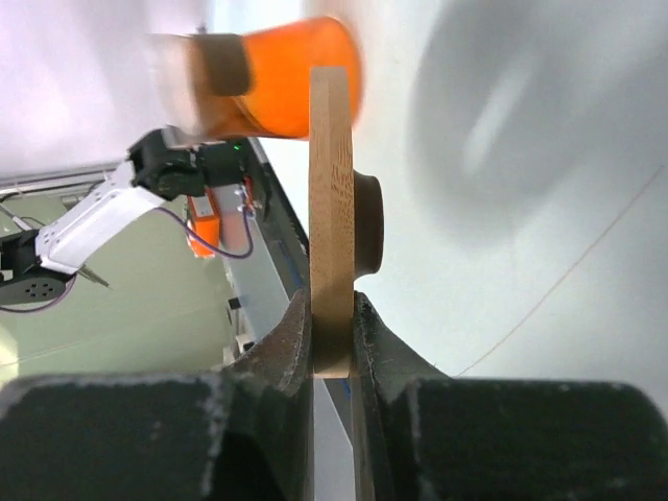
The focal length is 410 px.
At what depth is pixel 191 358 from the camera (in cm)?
201.2

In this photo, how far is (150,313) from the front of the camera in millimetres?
1745

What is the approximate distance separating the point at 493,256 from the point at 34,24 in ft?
2.572

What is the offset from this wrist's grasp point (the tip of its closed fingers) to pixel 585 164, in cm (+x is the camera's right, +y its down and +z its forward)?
(9.7, -5.1, 0.8)

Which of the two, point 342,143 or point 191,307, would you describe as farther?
point 191,307

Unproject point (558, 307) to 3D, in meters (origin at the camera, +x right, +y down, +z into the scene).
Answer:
(0.100, 0.025, 0.183)

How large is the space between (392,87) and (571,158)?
0.129 meters

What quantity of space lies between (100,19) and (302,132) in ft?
1.959

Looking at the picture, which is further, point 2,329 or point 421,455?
point 2,329

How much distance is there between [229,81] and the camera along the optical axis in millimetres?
251

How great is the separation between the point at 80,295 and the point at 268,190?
1.385 meters

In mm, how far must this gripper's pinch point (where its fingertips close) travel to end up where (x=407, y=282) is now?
151

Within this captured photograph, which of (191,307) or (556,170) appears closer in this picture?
(556,170)

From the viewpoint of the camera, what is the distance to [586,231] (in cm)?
16.4

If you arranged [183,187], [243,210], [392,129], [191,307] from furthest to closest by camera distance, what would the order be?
[191,307] → [243,210] → [183,187] → [392,129]

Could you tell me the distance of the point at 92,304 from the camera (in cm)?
159.8

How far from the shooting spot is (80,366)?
68.28 inches

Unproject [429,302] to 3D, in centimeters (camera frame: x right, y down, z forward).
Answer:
(6.1, 3.3, 27.3)

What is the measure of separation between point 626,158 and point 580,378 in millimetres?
97

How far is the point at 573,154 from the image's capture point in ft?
0.528

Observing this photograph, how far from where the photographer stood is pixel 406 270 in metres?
0.290

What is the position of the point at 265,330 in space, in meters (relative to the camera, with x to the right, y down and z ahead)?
(-0.138, 0.147, 0.775)

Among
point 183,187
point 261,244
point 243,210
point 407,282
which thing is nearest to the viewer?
point 407,282

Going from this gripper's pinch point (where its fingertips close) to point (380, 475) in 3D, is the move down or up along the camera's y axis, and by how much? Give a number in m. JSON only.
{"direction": "down", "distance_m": 0.017}

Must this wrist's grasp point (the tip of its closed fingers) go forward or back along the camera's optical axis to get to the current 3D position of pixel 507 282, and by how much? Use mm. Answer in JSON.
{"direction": "forward", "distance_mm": 58}

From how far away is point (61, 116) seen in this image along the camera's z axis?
0.758 m

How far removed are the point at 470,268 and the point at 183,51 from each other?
213 mm
